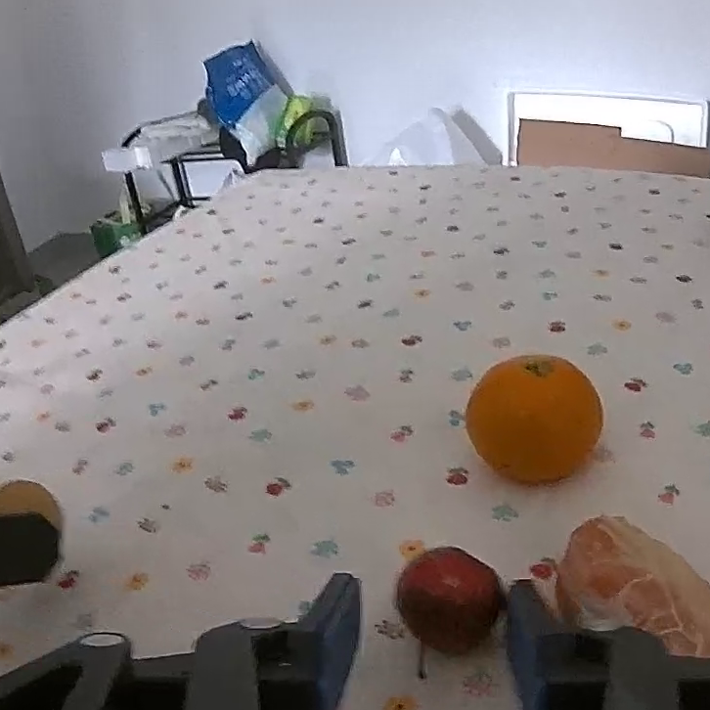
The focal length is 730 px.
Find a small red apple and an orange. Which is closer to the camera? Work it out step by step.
Small red apple: pixel (448, 599), depth ~ 15.9 cm
Orange: pixel (532, 417), depth ~ 20.3 cm
Comparison: 15.9 < 20.3
Closer: small red apple
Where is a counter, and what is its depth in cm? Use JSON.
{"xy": [315, 282], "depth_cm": 34.8}
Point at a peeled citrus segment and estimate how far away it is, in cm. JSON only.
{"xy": [643, 589], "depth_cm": 15.5}
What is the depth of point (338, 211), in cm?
42.8
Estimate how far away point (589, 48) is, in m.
1.456
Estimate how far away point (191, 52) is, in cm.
184.4
